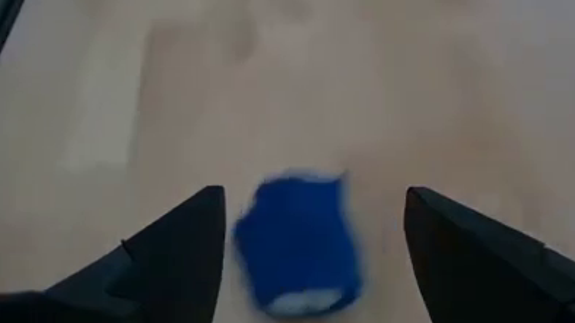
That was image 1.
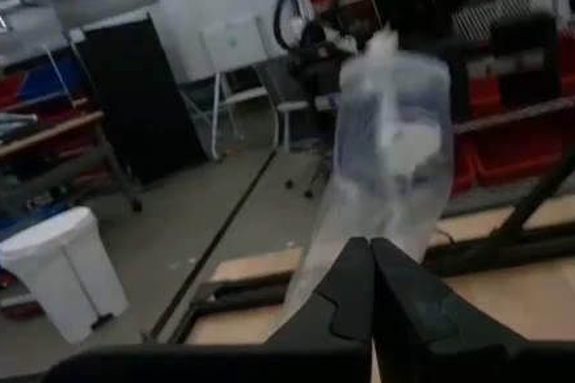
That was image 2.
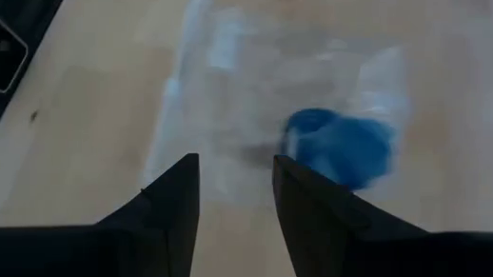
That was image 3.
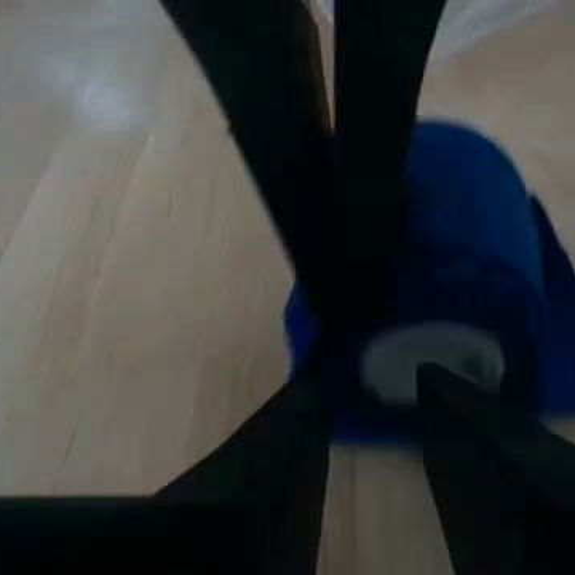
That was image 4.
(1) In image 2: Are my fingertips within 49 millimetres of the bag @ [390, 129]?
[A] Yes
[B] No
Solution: B
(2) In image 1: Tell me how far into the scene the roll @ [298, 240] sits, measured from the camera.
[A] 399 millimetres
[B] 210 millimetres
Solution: B
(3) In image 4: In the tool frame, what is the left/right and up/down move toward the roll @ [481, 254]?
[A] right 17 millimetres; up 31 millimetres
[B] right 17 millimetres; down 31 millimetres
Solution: A
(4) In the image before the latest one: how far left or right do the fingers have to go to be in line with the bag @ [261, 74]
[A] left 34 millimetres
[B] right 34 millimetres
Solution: B
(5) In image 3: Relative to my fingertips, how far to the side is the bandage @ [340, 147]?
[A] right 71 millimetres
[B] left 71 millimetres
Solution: A
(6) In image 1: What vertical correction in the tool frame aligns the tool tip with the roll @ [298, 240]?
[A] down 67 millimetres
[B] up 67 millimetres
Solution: A
